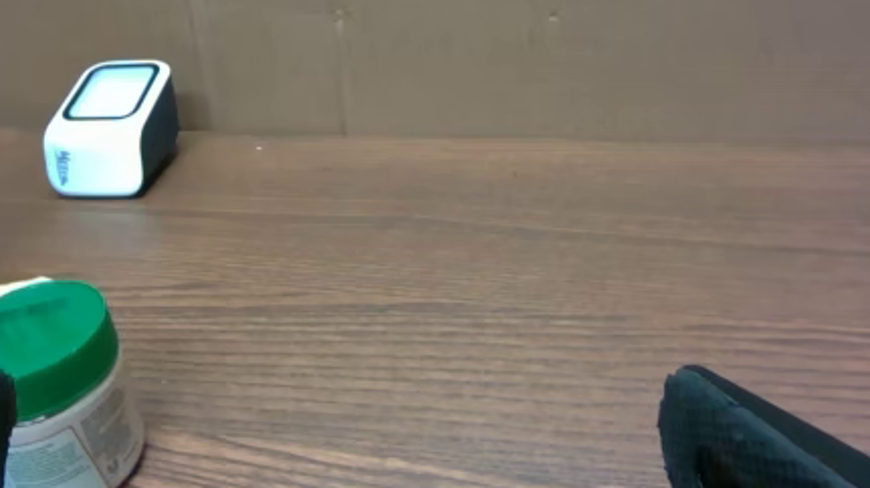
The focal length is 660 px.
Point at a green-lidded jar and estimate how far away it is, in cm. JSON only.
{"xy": [43, 333], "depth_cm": 27.5}
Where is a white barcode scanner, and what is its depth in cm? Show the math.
Position in the image: (116, 126)
Edge pixels: (47, 129), (178, 129)
Apparent span = 178 - 47 = 131 px
True span ≈ 11.4 cm
Depth = focal length * true span / apparent span = 660 * 11.4 / 131 = 57.4 cm
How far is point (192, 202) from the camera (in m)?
0.553
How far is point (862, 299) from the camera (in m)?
0.379
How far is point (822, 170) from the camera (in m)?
0.517
